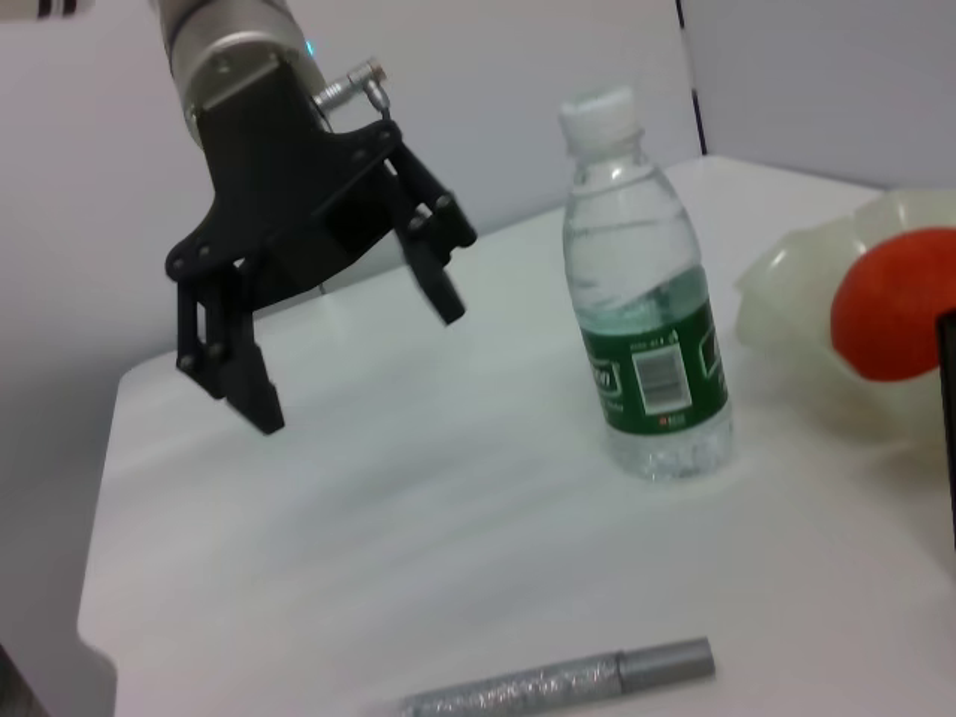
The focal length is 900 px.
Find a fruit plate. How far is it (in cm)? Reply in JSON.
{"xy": [787, 290], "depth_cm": 48.2}
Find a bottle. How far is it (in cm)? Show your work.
Location: (632, 250)
Edge pixels: (598, 94), (678, 477)
Size in the image = sqrt((678 - 598)^2 + (477 - 94)^2) = 391 px
Physical size ≈ 17.5 cm
Distance from the camera = focal length * physical size / size in the image = 900 * 17.5 / 391 = 40.3 cm
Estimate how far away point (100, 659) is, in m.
0.42
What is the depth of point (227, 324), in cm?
31.1
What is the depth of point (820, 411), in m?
0.44
